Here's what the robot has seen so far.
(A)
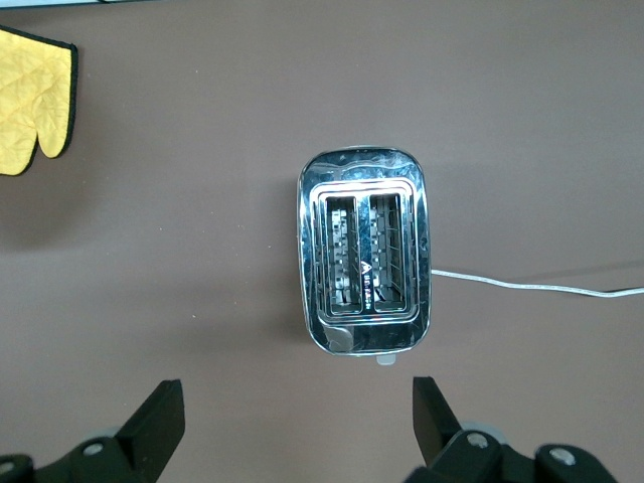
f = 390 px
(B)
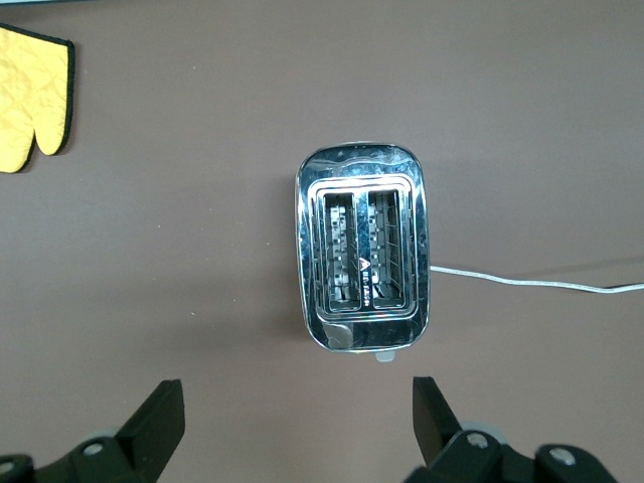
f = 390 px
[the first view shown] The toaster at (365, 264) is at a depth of 18 in.
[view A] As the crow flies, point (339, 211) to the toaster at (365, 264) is 3 in.
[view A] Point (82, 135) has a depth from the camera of 25 in.
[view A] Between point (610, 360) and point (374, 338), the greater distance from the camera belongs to point (610, 360).
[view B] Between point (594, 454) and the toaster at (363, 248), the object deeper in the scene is point (594, 454).
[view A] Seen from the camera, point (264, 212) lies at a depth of 25 in.
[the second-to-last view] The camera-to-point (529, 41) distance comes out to 24 in.
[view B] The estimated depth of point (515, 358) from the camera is 25 in.
